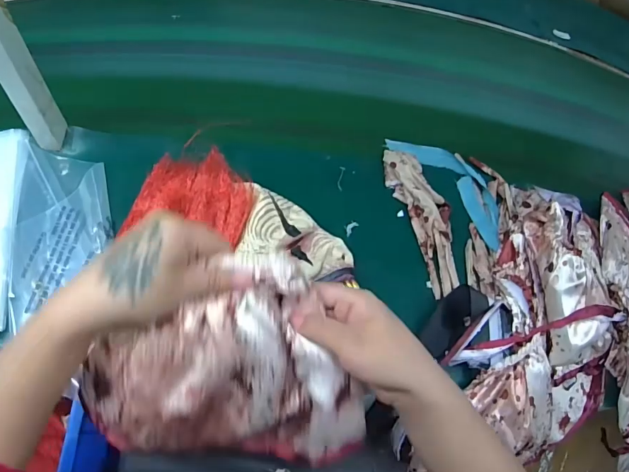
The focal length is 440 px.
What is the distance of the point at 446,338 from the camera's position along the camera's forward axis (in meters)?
0.497

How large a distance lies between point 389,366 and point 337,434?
85mm

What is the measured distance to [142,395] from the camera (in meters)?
0.305

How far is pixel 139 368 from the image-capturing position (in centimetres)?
30.1

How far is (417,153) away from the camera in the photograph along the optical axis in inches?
24.57

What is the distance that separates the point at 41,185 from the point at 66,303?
0.358 m

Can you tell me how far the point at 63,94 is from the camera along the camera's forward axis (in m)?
0.665

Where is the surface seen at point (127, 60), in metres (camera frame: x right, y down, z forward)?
(-0.320, -0.322, 0.689)

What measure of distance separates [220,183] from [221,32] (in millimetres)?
396

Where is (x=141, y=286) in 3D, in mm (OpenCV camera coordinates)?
(-111, 33, 266)

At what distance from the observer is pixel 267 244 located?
47.6 cm

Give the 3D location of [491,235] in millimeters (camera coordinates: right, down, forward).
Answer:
(250, 1, 571)

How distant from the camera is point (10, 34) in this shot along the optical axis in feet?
1.192

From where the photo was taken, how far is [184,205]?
46.2cm

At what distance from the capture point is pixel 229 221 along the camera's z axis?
471 mm
